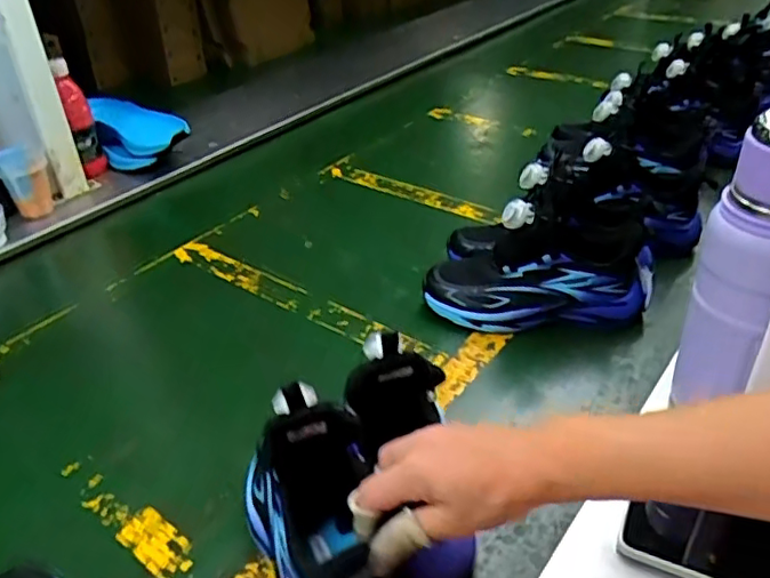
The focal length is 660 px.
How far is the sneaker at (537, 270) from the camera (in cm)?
71.7
